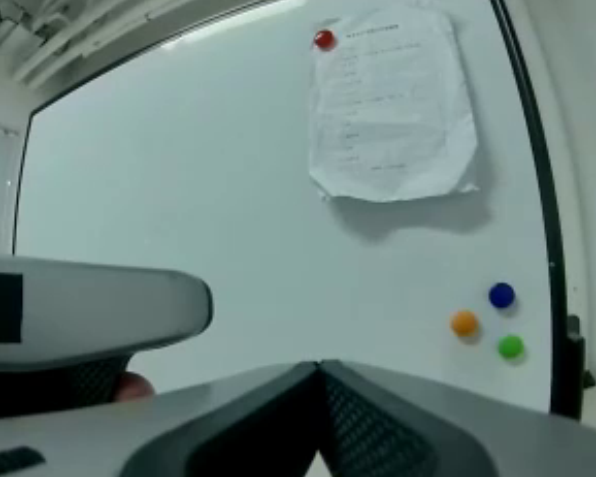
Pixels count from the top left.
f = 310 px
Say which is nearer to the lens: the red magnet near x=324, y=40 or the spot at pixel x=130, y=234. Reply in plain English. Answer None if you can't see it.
Closer: the red magnet near x=324, y=40
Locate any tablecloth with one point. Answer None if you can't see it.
None
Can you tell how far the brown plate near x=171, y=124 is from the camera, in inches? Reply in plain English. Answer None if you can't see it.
None
